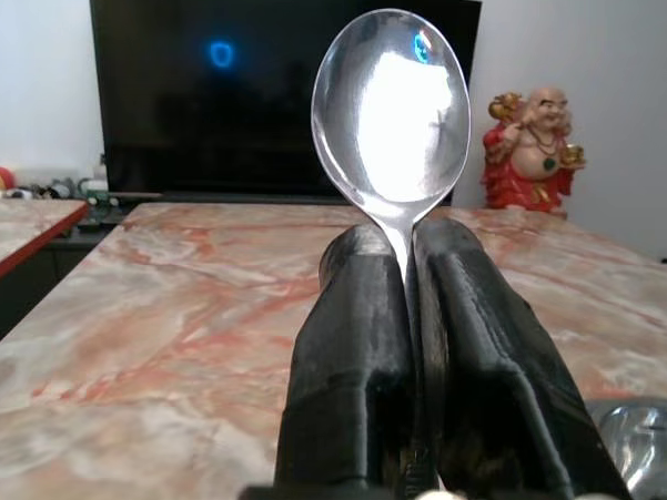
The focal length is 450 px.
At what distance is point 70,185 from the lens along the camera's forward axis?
4.667ft

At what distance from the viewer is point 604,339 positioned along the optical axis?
1.554 ft

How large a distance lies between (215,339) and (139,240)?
33.2 cm

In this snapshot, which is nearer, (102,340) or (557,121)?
(102,340)

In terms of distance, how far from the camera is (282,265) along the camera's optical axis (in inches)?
24.26

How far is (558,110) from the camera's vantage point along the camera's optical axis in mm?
1327

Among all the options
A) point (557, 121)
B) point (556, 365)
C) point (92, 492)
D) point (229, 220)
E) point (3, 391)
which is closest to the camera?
point (556, 365)

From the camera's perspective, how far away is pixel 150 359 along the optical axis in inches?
15.48

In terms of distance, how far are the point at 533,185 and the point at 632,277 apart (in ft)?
2.633

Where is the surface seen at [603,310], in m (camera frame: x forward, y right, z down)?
(0.540, 0.327, 0.074)

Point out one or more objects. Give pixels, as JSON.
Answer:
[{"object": "spoon", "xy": [393, 108]}]

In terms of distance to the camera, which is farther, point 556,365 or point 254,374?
point 254,374

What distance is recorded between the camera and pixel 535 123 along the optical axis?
4.395 ft

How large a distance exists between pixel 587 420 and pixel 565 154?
4.869ft

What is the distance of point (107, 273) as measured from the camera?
559mm

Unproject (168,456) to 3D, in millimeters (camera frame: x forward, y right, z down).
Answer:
(292, -107, 134)

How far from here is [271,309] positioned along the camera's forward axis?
1.622 ft

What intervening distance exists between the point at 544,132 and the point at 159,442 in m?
1.389
